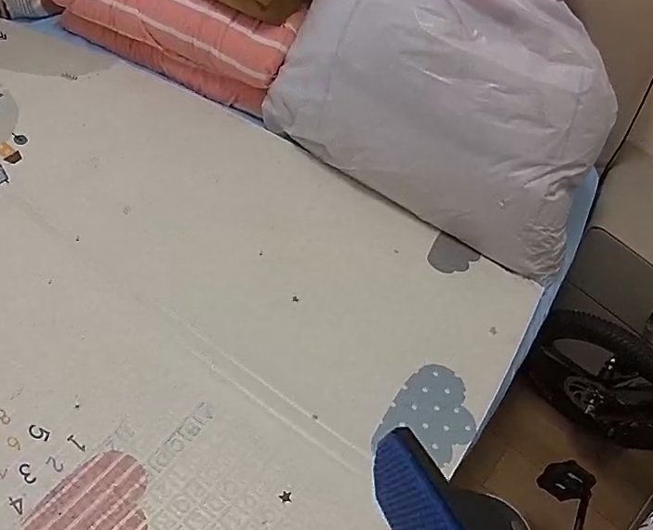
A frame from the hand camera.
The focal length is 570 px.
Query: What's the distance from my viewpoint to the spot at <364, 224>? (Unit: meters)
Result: That's 0.851 meters.
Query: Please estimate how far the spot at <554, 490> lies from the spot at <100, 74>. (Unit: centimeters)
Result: The distance is about 111.4 centimeters.
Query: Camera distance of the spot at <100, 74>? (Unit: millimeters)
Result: It's roughly 1008 millimeters from the lens.
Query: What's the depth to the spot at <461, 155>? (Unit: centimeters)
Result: 76.6 centimeters, roughly.
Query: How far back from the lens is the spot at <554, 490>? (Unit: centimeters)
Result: Depth: 85.0 centimeters.
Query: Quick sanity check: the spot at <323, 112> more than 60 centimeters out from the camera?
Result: Yes.
